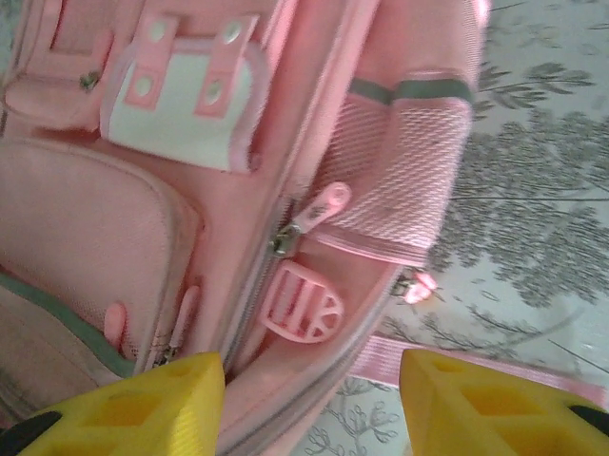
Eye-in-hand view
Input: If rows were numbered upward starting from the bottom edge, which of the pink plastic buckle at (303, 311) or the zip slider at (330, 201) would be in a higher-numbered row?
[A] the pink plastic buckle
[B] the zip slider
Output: B
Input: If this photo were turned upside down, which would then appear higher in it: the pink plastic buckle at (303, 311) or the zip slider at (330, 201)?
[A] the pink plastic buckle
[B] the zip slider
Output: A
